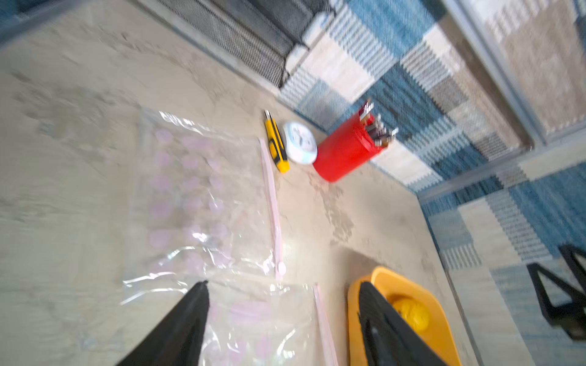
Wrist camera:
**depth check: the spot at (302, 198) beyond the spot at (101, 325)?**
yes

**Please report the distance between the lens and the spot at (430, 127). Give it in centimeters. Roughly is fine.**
63 cm.

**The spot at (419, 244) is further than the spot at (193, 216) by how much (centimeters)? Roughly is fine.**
Close to 38 cm.

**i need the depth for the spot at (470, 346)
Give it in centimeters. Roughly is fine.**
I'd say 57 cm.

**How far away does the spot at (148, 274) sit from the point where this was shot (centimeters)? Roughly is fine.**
I'd estimate 24 cm.

